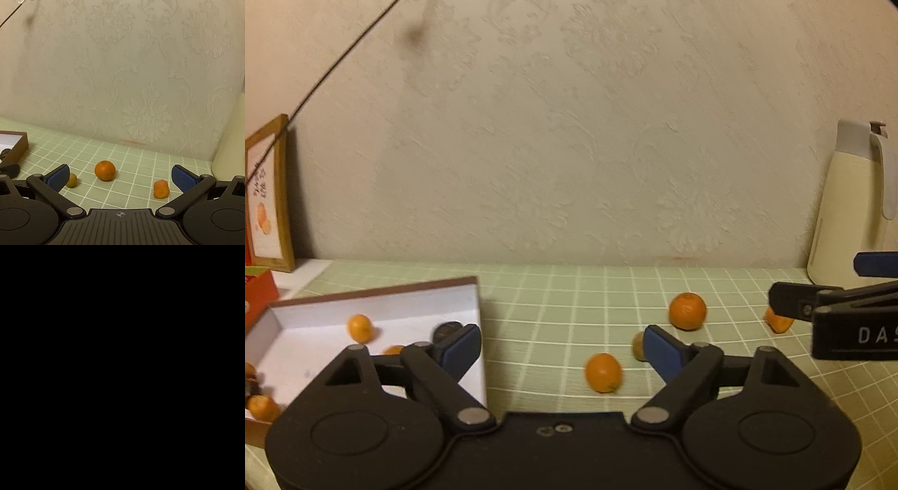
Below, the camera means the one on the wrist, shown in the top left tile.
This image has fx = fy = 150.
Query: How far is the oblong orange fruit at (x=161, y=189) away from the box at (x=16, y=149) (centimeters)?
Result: My estimate is 33.3 centimeters.
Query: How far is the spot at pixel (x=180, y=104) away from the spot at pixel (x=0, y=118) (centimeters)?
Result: My estimate is 69.3 centimeters.
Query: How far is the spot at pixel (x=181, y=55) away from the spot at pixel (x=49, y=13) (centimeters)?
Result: My estimate is 43.8 centimeters.
